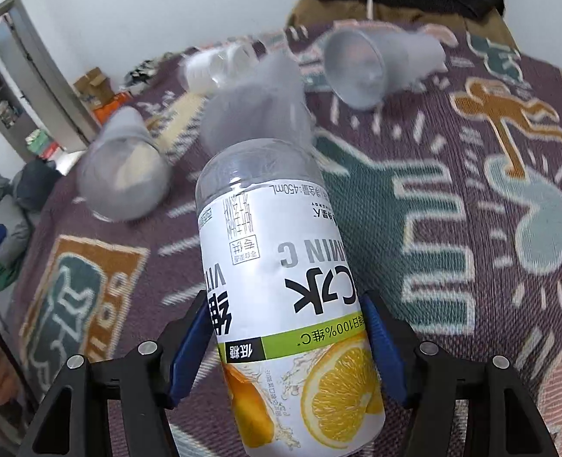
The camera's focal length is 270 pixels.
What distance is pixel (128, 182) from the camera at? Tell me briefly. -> About 21.0 cm.
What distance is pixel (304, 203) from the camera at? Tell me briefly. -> About 10.5 cm.
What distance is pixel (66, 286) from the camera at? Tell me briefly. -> About 20.8 cm.
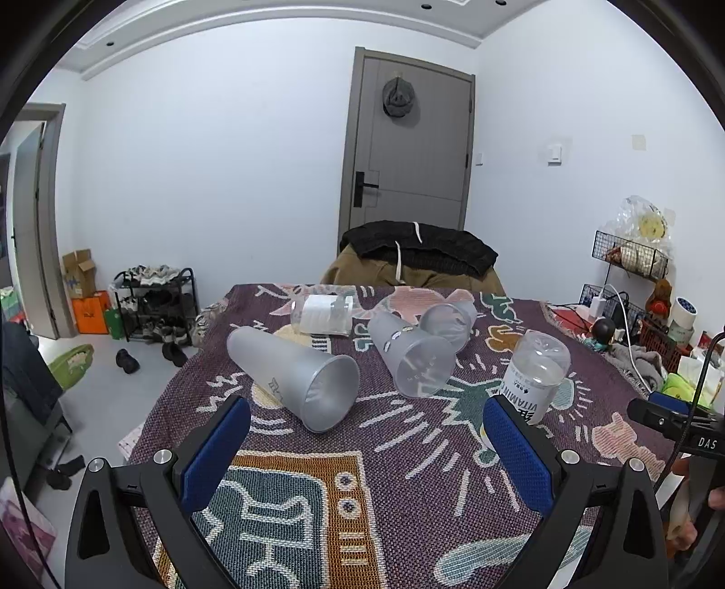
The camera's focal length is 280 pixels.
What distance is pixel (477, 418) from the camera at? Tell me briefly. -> About 30.4 cm.
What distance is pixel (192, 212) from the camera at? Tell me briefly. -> About 148.2 cm.
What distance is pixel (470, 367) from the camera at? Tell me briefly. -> About 41.0 cm.
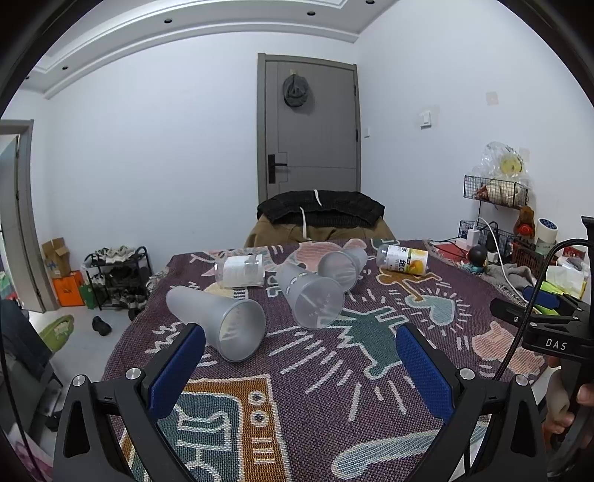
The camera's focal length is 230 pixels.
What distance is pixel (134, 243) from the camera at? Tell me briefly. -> About 157.9 cm.
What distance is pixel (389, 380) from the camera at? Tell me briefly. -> About 23.6 cm.
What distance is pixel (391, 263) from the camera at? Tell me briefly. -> About 51.6 cm.
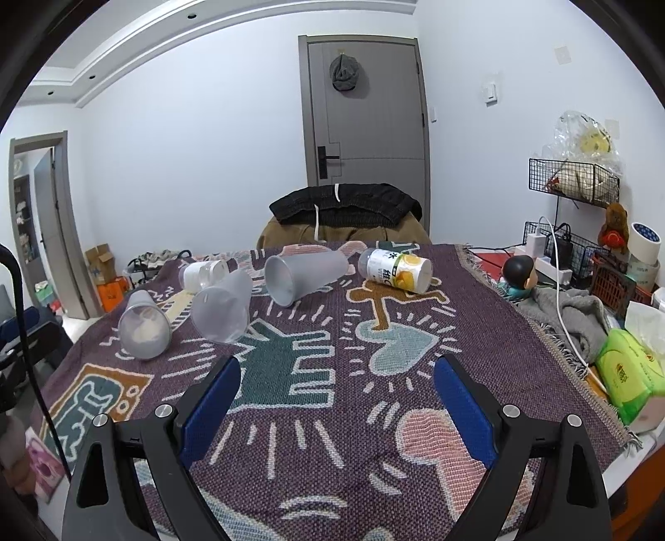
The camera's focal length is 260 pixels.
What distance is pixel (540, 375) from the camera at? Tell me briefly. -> About 21.5 cm.
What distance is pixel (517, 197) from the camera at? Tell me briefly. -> About 77.0 cm.
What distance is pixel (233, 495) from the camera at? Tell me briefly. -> About 14.2 cm.
